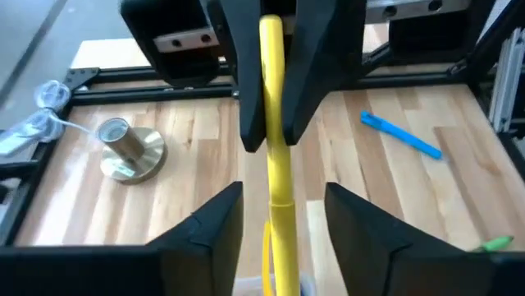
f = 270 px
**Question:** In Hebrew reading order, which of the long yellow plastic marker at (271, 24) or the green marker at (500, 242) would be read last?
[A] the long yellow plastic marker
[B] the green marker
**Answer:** [A]

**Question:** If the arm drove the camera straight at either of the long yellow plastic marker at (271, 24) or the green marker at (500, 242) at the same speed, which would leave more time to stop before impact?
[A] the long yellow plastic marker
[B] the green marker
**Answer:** [B]

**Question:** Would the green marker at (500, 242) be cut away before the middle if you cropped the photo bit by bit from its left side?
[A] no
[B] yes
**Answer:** [A]

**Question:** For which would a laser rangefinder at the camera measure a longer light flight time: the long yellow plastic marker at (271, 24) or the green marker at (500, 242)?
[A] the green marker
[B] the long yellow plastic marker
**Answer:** [A]

